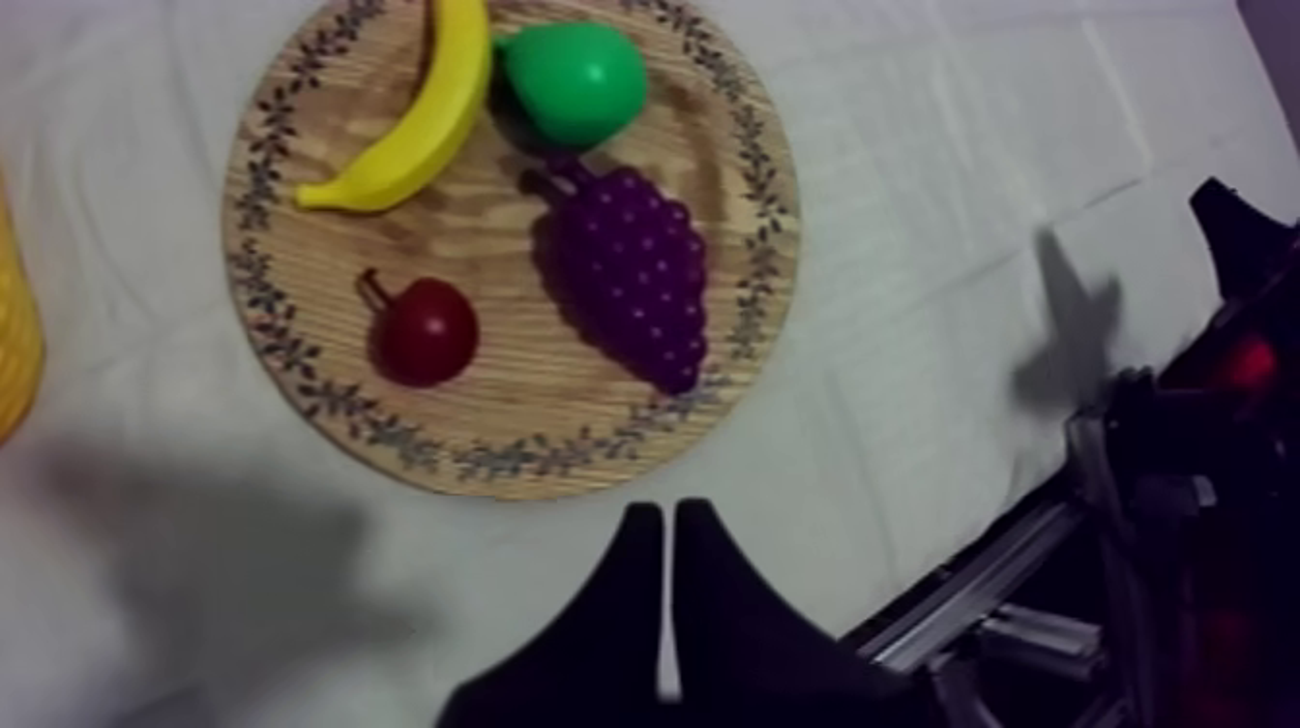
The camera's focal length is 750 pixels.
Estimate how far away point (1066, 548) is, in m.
0.504
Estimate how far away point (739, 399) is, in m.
0.427
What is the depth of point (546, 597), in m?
0.383
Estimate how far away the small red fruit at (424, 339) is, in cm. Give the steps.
Physical size ≈ 5.0 cm
Edge pixels: (414, 281), (433, 386)
Apparent size = √((433 - 414)² + (386 - 281)²) = 107 px
Depth = focal length · physical size / apparent size = 750 · 5.0 / 107 = 35.0 cm
